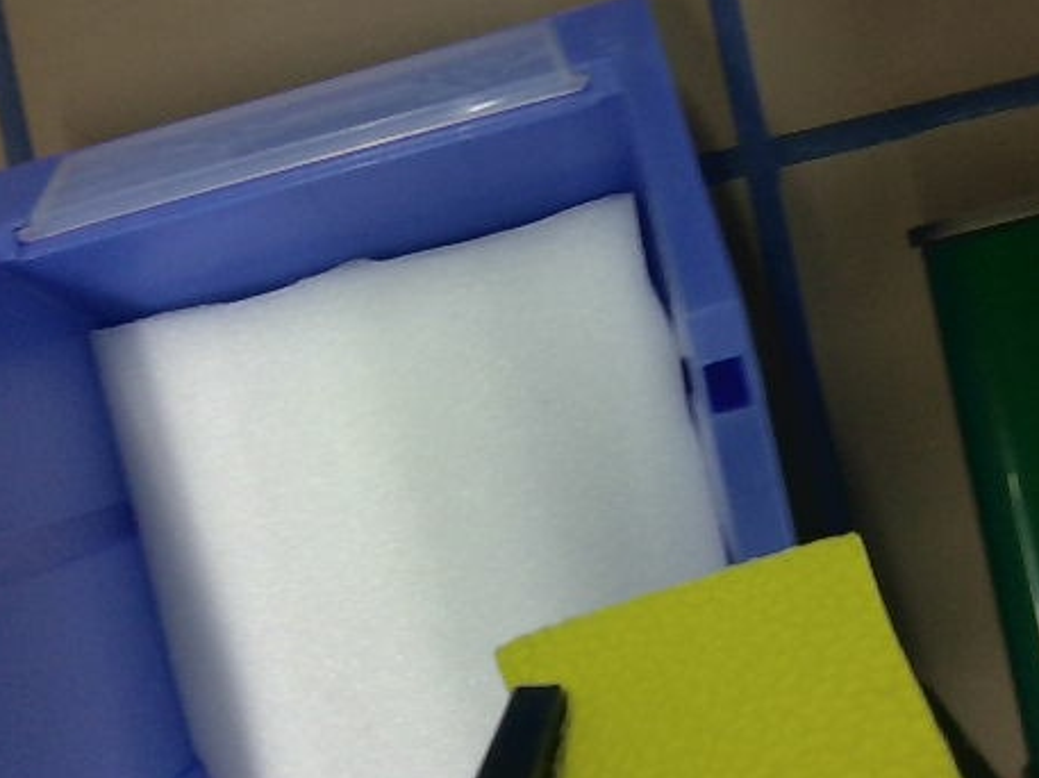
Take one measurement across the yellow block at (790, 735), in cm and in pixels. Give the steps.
Real size ≈ 4.6 cm
Edges: (564, 761), (933, 720)
Size in pixels = √((933 − 564)² + (761 − 720)²) = 371 px
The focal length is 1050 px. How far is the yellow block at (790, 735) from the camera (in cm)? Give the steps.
Distance from the camera = focal length × real size / size in pixels = 1050 × 4.6 / 371 = 13.0 cm
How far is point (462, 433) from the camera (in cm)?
31.7
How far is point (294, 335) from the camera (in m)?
0.320
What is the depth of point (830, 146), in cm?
33.4
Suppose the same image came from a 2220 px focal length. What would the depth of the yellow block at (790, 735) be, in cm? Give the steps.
Distance from the camera = focal length × real size / size in pixels = 2220 × 4.6 / 371 = 27.5 cm
